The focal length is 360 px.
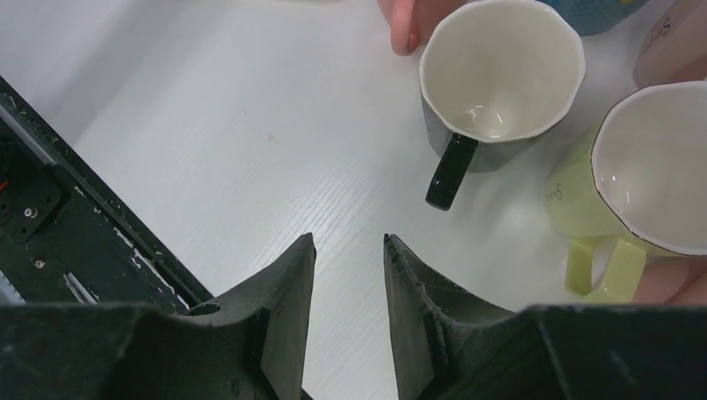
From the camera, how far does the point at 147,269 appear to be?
0.34 meters

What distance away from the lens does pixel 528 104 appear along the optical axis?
0.803 ft

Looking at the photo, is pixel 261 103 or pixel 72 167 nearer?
pixel 261 103

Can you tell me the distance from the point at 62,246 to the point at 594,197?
0.45 m

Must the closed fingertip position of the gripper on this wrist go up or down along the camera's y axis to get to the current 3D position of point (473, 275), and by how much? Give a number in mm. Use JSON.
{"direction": "down", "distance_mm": 41}

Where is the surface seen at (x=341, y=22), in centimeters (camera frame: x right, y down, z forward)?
(-1.0, -16.9, 33.8)

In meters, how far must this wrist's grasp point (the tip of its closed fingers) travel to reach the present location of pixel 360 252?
0.15

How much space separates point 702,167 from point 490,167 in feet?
0.36

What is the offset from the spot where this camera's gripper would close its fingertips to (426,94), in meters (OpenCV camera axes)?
(0.042, -0.074, 0.045)

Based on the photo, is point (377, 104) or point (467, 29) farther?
point (377, 104)

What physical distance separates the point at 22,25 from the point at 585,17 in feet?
1.93

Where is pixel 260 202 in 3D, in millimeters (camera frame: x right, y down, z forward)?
(-82, 1, 324)

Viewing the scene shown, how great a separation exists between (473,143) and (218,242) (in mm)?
239

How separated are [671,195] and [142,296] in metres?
0.42

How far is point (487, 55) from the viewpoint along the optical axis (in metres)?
0.23

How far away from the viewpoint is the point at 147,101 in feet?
1.21

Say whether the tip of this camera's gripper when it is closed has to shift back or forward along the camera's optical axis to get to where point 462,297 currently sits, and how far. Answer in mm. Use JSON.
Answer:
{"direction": "back", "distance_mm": 67}

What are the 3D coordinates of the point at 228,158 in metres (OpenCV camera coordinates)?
(-0.115, -0.040, 0.338)

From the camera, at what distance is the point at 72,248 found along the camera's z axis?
1.152 ft

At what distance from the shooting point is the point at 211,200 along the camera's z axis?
33.5 centimetres

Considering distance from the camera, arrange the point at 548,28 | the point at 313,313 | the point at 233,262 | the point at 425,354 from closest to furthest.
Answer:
the point at 425,354
the point at 548,28
the point at 313,313
the point at 233,262

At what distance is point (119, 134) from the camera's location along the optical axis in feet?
1.21

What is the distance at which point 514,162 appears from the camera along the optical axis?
286mm

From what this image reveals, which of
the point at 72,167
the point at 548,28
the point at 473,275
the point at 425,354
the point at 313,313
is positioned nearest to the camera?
the point at 425,354

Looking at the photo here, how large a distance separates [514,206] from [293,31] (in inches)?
10.17

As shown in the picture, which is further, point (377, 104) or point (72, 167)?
point (72, 167)
